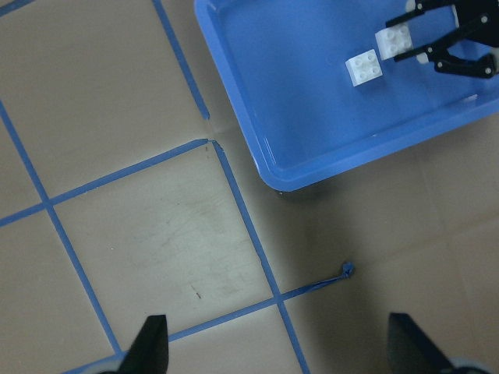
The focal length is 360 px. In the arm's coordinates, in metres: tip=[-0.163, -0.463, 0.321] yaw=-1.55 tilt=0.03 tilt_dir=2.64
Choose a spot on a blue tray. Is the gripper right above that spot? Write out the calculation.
Blue tray: pixel (310, 126)
Going straight down, the gripper lands at: (264, 199)
Gap right in the picture ≈ 0.061 m
Gap up in the picture ≈ 0.096 m
Picture right, in the arm's axes = (cos(yaw), sin(yaw)) = (cos(-1.55), sin(-1.55)) = (0.021, -1.000)
Picture up, in the arm's axes = (-sin(yaw), cos(yaw)) = (1.000, 0.021)
Move = gap right * picture right + gap up * picture up = 0.061 * (0.021, -1.000) + 0.096 * (1.000, 0.021) = (0.097, -0.059) m
Goal = tip + move = (-0.163, -0.463) + (0.097, -0.059) = (-0.066, -0.522) m
Distance to move = sqrt(0.097^2 + (-0.059)^2) = 0.114 m
Lined up (within 0.02 m)? 0.114 >= 0.02, so no
